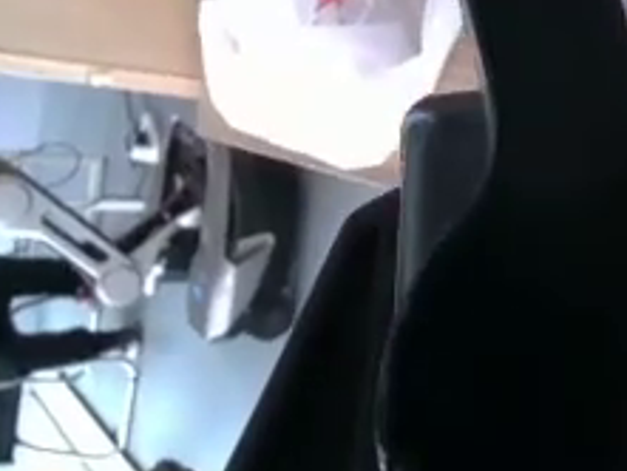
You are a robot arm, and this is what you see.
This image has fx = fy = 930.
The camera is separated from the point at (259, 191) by 226.0 cm.
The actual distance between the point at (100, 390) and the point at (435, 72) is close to 326.3 cm.
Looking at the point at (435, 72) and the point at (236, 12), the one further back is the point at (236, 12).
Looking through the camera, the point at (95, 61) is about 106.6 cm away.
